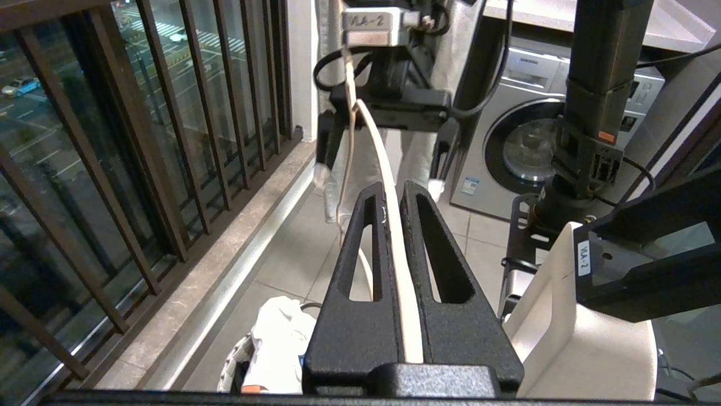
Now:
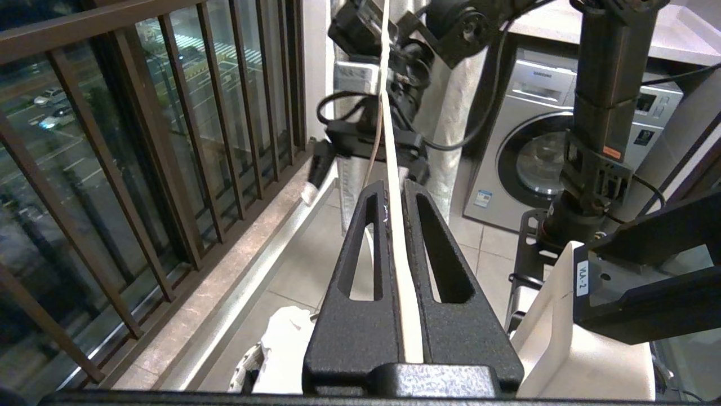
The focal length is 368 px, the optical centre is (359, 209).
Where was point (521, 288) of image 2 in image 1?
[515, 272]
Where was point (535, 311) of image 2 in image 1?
[531, 294]
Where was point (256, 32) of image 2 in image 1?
[239, 20]
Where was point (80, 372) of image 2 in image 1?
[63, 369]
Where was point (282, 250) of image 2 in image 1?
[270, 240]
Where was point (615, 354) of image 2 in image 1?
[619, 333]
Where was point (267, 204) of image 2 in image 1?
[253, 194]
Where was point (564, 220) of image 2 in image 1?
[556, 204]
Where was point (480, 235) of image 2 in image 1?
[467, 223]
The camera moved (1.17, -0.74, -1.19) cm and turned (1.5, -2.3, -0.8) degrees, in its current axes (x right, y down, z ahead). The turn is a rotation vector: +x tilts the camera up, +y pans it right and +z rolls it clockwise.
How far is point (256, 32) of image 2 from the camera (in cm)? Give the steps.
Match in image 1: (239, 20)
Lens distortion: small
With the camera's turn undone = (239, 20) rotated by (-1.5, 2.3, 0.8) degrees = (259, 33)
Shift in x = 259 - 256 = 3 px, too small to triangulate
Depth by eye ≈ 117.7 cm
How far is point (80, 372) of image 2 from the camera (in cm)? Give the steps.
Match in image 1: (63, 369)
Lens distortion: small
With the camera's turn undone = (63, 369) rotated by (-1.5, 2.3, 0.8) degrees = (81, 371)
Shift in x = 81 - 80 = 1 px, too small to triangulate
Depth by eye ≈ 90.8 cm
